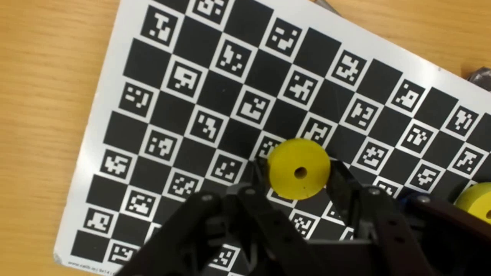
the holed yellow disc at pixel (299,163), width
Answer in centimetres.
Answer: 3.5 centimetres.
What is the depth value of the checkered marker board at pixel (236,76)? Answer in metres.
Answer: 0.151 metres.
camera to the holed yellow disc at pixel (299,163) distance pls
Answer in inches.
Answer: 6.1 inches.
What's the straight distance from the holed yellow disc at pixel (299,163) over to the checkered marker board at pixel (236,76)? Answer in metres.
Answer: 0.059 metres.
